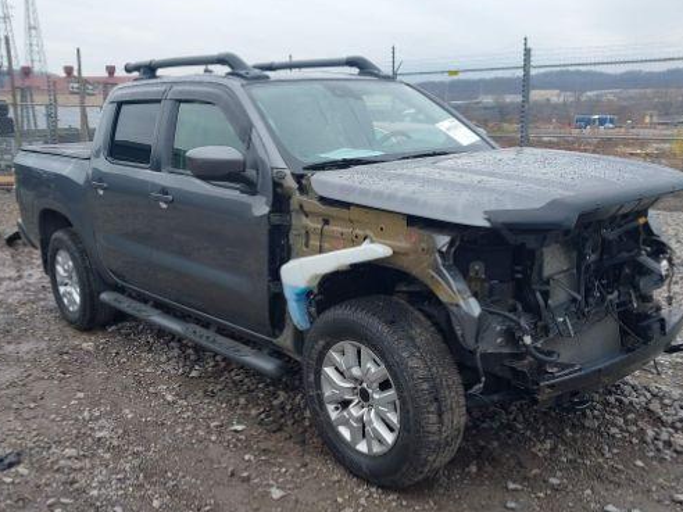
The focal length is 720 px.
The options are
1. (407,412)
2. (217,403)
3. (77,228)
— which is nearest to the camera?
(407,412)

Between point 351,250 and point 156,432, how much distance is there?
1668mm

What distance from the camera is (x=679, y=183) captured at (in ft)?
11.4

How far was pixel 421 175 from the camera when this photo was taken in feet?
11.3

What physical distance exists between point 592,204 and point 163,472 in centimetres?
243

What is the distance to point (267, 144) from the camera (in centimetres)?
382

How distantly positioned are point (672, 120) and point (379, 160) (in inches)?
364

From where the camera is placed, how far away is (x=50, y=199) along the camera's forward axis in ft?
19.1

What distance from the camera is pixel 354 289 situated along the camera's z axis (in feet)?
12.1

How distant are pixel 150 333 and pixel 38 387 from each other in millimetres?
1115

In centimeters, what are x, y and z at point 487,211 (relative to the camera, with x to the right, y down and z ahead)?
(58, -18, 285)

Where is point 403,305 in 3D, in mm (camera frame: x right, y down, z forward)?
(284, 229, 3296)

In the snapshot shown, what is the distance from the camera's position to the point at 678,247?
7.99m

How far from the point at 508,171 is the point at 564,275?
0.56 m

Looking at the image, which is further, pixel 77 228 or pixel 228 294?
pixel 77 228

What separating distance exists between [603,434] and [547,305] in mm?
1031

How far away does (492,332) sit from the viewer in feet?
9.98

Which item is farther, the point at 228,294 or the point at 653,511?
the point at 228,294

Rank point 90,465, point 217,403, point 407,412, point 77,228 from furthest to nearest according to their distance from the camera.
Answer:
point 77,228, point 217,403, point 90,465, point 407,412

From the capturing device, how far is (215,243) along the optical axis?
4.11 m

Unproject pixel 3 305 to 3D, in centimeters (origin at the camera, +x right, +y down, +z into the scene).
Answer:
(-306, 45, 659)

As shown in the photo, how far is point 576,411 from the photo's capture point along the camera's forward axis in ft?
13.4

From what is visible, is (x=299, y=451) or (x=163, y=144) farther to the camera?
(x=163, y=144)
